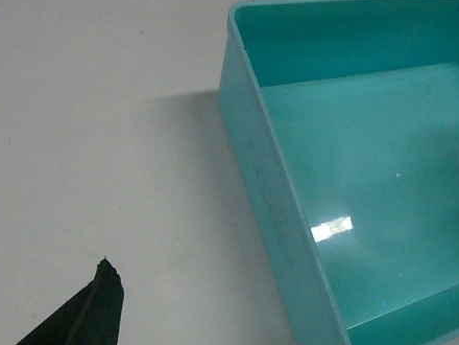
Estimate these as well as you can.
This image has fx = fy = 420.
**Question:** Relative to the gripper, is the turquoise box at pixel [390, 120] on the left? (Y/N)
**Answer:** N.

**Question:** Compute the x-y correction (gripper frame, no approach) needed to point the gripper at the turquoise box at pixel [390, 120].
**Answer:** You'd move 11.5 cm to the right and 8.1 cm down.

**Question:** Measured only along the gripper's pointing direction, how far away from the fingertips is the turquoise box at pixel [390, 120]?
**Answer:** Looks like 30.8 cm.

